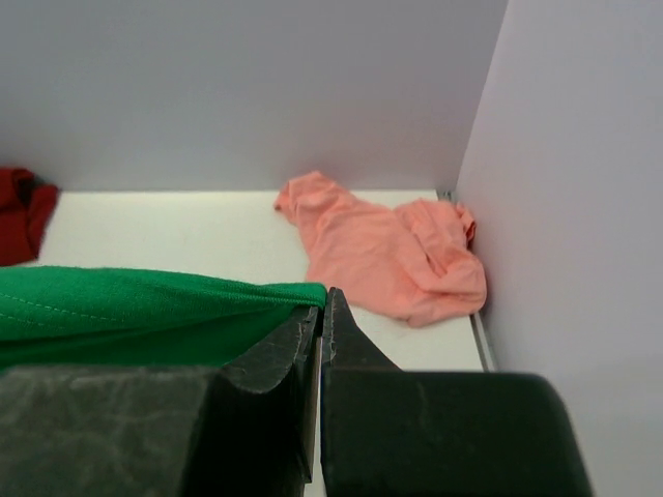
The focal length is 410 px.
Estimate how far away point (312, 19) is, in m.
0.64
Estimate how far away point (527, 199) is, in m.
0.58
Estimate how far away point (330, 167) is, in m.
0.86
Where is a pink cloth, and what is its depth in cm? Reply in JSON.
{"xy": [401, 263], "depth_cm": 73.8}
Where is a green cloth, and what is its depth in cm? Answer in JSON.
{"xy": [63, 315], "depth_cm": 12.5}
